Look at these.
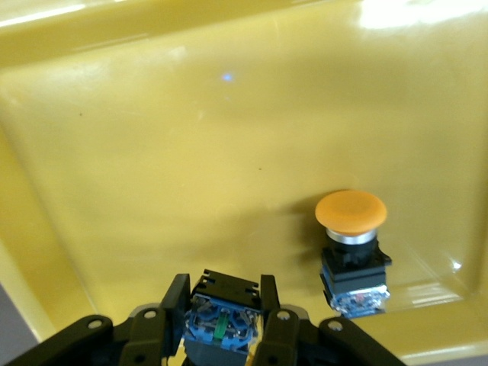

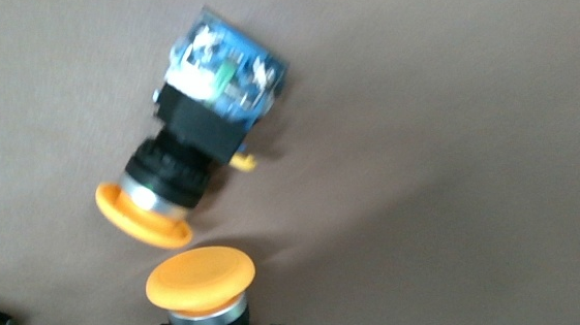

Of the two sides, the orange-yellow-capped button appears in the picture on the left.
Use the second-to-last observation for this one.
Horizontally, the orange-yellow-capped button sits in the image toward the right.
